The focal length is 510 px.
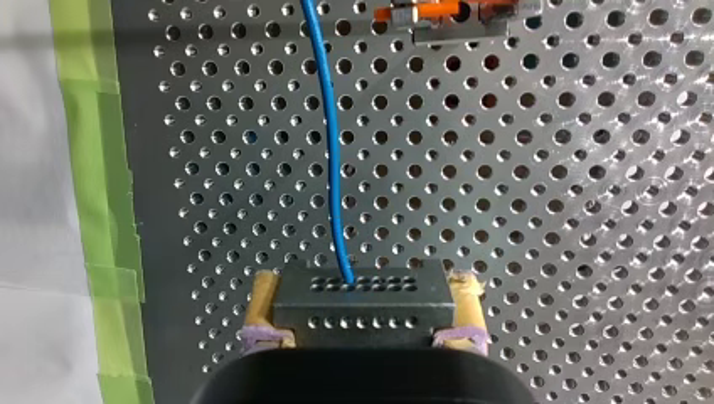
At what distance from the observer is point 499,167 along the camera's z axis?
0.948 feet

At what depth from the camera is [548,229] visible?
0.971 ft

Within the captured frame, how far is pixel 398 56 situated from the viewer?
27.5 centimetres

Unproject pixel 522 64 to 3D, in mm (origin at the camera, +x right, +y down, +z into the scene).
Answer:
(86, -80, 268)

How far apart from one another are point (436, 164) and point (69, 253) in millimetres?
258

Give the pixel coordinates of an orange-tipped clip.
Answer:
(425, 12)

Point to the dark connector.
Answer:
(362, 295)

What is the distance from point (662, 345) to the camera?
31.4cm

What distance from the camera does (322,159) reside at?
11.88 inches

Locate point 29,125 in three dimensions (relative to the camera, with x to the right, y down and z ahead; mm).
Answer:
(-205, -57, 317)

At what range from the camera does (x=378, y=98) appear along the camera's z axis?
0.289m

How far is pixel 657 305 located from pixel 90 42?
37.0 centimetres

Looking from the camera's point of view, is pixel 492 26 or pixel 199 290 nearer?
pixel 492 26

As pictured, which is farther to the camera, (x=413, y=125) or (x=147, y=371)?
(x=147, y=371)

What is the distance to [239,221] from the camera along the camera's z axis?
32.5cm

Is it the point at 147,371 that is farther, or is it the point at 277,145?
the point at 147,371

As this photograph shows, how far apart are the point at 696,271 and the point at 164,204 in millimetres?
325

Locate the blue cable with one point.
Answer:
[332,142]

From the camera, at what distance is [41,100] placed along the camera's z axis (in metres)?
0.313

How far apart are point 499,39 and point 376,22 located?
0.065m
